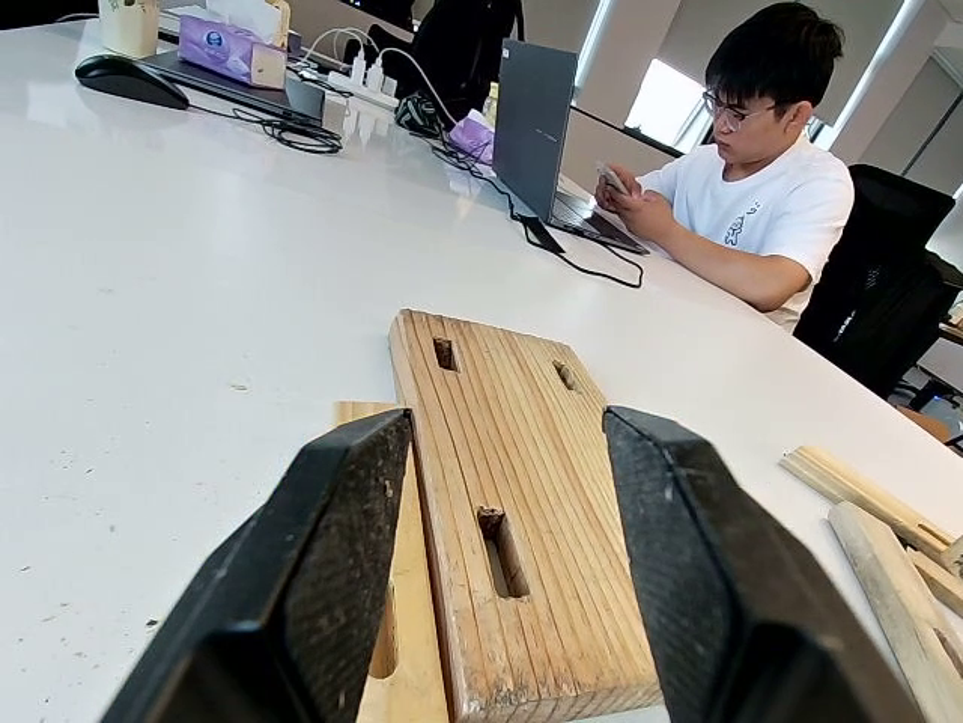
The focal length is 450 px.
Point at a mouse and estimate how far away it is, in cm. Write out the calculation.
Pixel: (133, 79)
Endpoints: (129, 99), (138, 62)
Apparent size = √((138 − 129)² + (99 − 62)²) = 38 px
Real size ≈ 4.3 cm
Depth = focal length × real size / apparent size = 450 × 4.3 / 38 = 50.9 cm
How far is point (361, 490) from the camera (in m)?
0.075
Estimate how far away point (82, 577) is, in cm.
13.4
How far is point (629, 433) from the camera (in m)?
0.088
